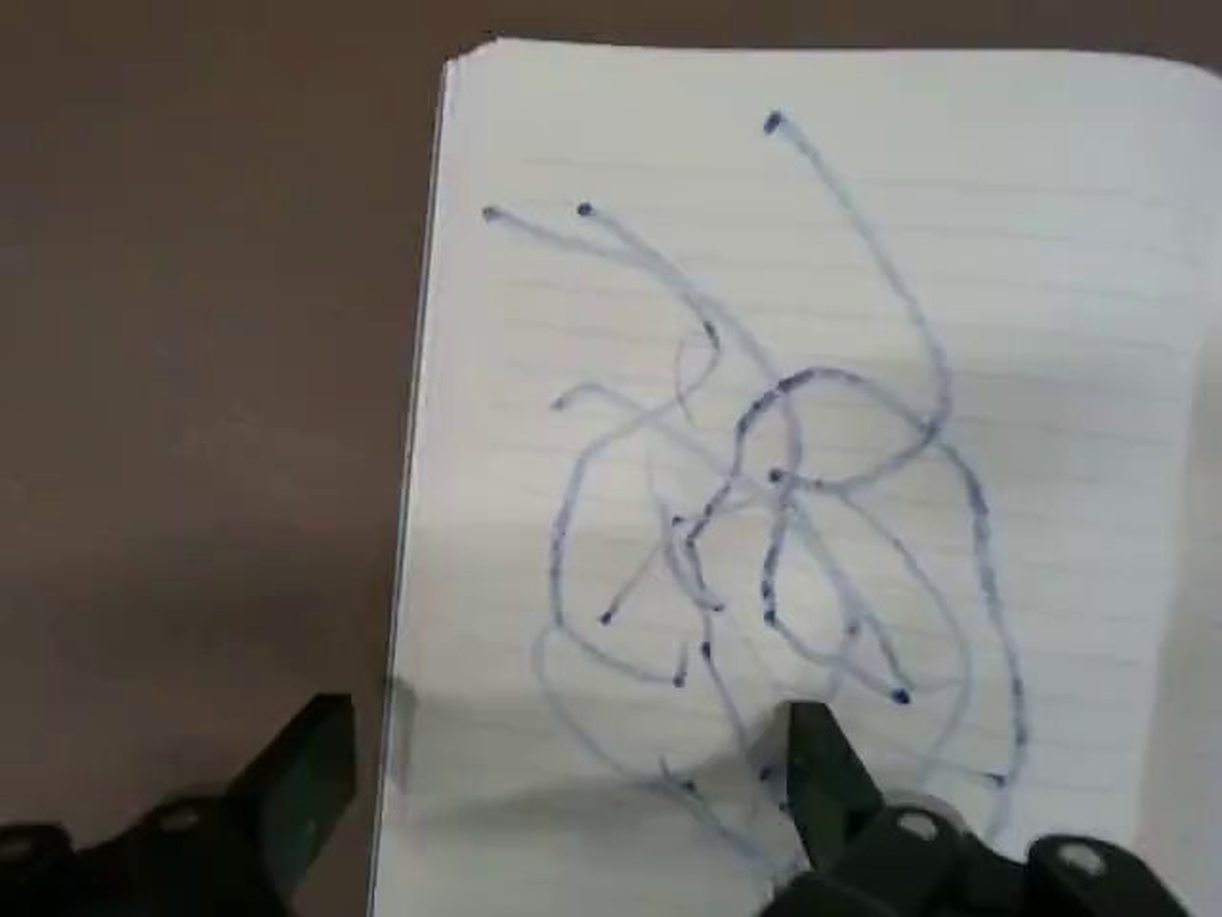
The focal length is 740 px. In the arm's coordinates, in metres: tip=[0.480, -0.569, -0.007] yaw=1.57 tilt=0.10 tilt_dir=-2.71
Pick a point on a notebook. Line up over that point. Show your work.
Notebook: pixel (812, 344)
Going straight down, the gripper lands at: (575, 709)
Offset right in the picture ~ 0.046 m
Offset up in the picture ~ 0.074 m
Picture right, in the arm's axes = (cos(yaw), sin(yaw)) = (cos(1.57), sin(1.57)) = (0.001, 1.000)
Picture up, in the arm's axes = (-sin(yaw), cos(yaw)) = (-1.000, 0.001)
Move = offset right * picture right + offset up * picture up = 0.046 * (0.001, 1.000) + 0.074 * (-1.000, 0.001) = (-0.074, 0.046) m
Target = tip + move = (0.480, -0.569) + (-0.074, 0.046) = (0.406, -0.523) m
Length of the move = sqrt((-0.074)**2 + 0.046**2) = 0.087 m
Lined up before moving (within 0.02 m)? 0.087 >= 0.02, so no
